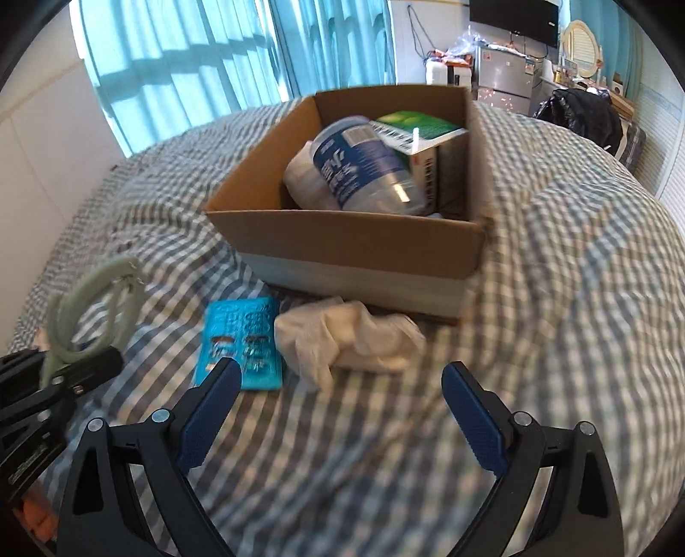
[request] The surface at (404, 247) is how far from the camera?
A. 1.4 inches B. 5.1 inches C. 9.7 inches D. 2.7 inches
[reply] B
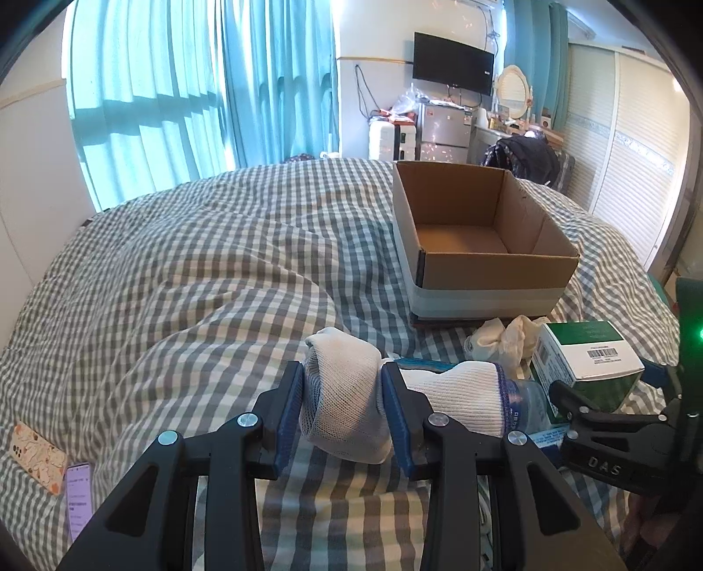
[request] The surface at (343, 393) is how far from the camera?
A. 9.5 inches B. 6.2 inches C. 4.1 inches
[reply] C
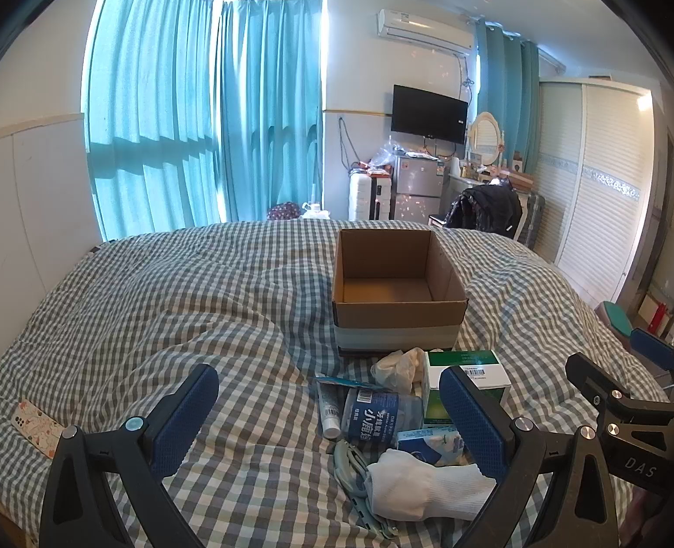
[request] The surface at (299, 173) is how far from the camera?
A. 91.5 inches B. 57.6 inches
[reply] A
